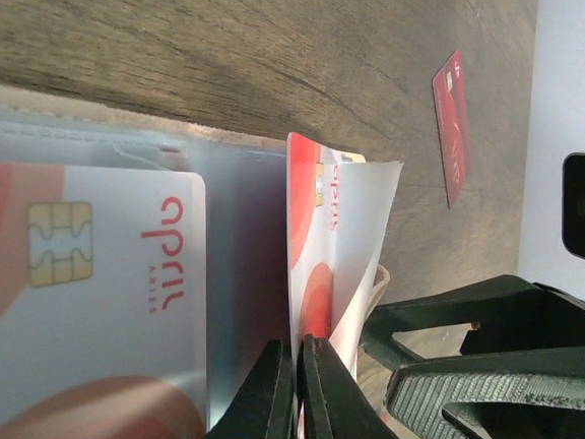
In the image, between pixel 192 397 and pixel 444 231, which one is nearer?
pixel 192 397

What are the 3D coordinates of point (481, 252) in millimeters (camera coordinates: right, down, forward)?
(166, 29, 345)

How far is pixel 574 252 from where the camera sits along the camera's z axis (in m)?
0.160

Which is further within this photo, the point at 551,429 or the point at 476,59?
the point at 476,59

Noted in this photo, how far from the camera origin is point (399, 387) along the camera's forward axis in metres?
0.115

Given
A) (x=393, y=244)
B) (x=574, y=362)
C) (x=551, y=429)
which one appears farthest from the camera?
(x=393, y=244)

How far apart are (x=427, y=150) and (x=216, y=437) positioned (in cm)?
19.0

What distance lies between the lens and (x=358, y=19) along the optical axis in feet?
0.470

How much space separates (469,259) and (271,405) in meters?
0.287

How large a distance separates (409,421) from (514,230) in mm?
446

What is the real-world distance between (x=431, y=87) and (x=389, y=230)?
0.284 ft

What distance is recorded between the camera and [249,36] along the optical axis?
0.328 ft

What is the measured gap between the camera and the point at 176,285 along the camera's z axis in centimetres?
8.6

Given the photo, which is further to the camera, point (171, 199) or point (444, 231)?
point (444, 231)

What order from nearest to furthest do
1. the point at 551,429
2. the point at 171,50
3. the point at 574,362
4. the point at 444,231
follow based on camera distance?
the point at 171,50, the point at 574,362, the point at 551,429, the point at 444,231

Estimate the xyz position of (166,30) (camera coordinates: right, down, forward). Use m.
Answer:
(-0.026, -0.039, 0.081)

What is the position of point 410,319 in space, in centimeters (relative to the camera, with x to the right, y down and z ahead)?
(4.6, 3.9, 15.5)

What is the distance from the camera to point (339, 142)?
139 millimetres

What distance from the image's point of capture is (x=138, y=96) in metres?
0.078

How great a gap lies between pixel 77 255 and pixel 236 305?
1.66 inches

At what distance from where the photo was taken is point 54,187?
0.066m

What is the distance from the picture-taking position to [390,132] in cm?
17.3

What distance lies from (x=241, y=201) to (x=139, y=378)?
0.150 ft
